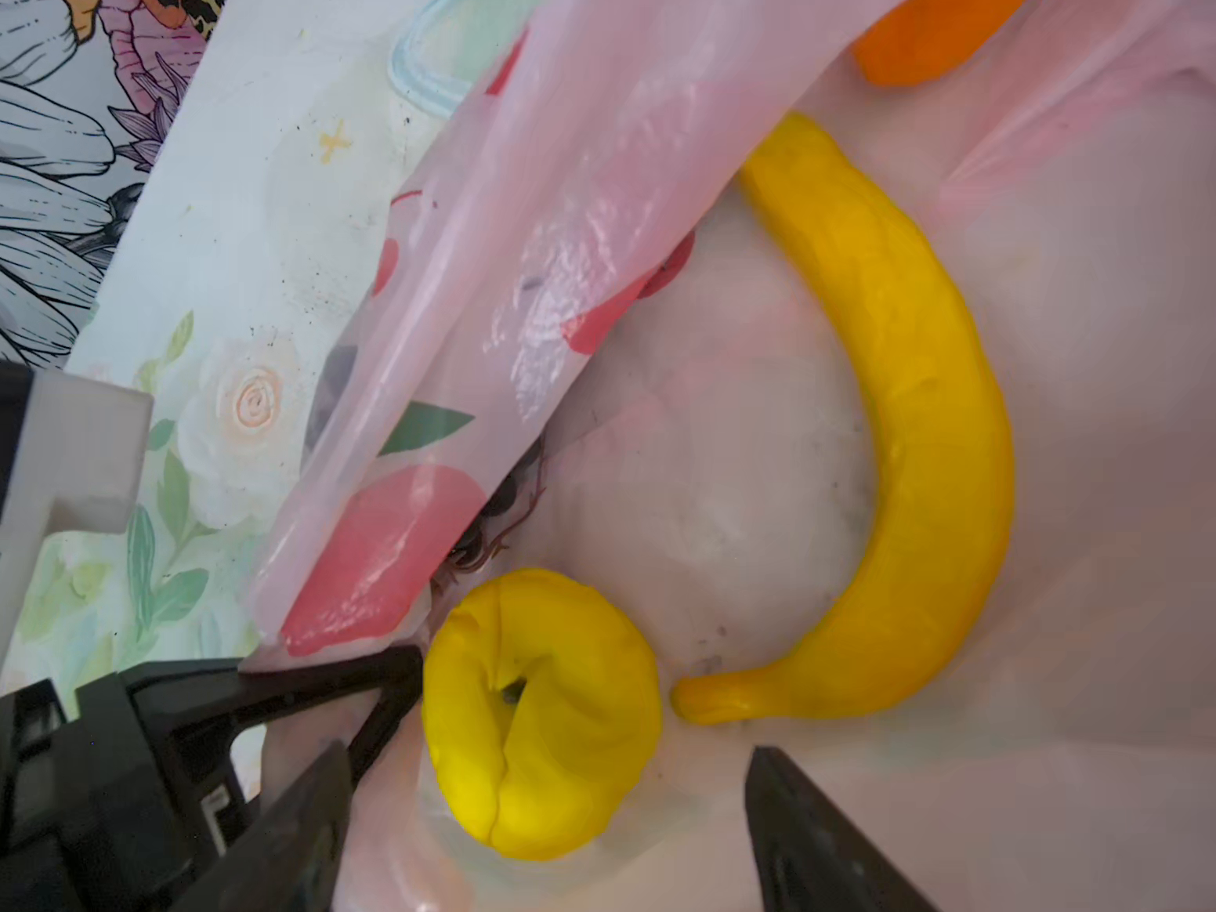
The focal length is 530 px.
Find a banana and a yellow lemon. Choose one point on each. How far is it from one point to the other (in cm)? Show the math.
Banana: pixel (902, 436), depth ~ 13.2 cm
Yellow lemon: pixel (537, 713), depth ~ 13.7 cm
Difference in the image plane ~ 11.4 cm
Depth difference = 13.7 - 13.2 = 0.5 cm
Total distance = sqrt(difference in the image plane**2 + depth difference**2) = sqrt(11.4**2 + 0.5**2) = 11.4 cm
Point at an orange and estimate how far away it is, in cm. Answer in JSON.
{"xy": [935, 29], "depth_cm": 14.5}
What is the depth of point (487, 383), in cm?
11.8
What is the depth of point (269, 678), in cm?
14.1
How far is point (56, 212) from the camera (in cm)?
36.4
